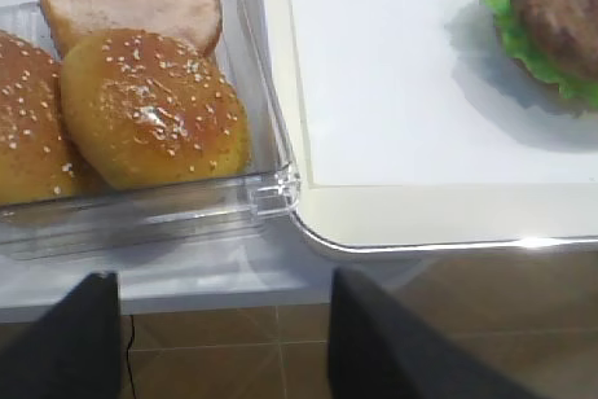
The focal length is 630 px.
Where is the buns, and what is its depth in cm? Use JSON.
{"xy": [82, 106], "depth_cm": 25.2}
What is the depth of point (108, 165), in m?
0.248
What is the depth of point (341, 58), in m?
0.340
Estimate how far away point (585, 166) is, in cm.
30.3
